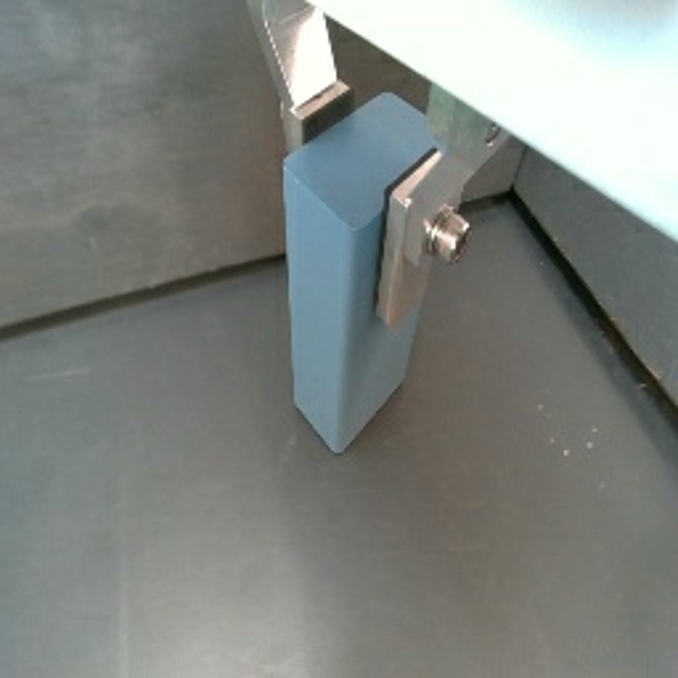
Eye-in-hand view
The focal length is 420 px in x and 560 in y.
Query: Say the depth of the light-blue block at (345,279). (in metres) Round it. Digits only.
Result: 0.13
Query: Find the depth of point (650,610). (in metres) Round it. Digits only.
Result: 0.16
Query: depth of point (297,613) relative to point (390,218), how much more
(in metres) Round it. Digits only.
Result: 0.04
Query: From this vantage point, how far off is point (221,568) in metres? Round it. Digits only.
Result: 0.17
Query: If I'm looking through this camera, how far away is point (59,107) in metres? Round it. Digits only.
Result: 0.21
